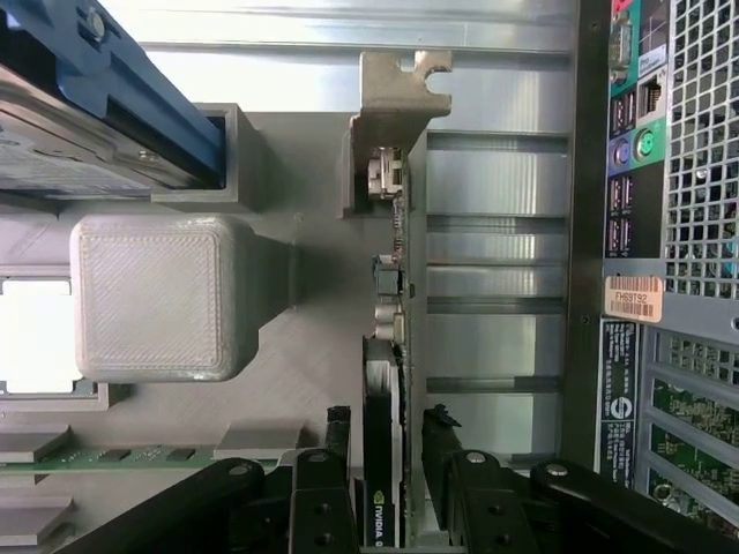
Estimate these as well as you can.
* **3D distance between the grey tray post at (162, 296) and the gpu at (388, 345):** 9 cm
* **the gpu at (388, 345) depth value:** 15 cm
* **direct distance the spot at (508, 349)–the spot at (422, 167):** 10 cm
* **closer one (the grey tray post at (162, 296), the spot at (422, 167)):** the grey tray post at (162, 296)
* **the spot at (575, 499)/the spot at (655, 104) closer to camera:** the spot at (575, 499)
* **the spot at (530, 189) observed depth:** 22 cm
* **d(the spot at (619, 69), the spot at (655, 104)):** 3 cm
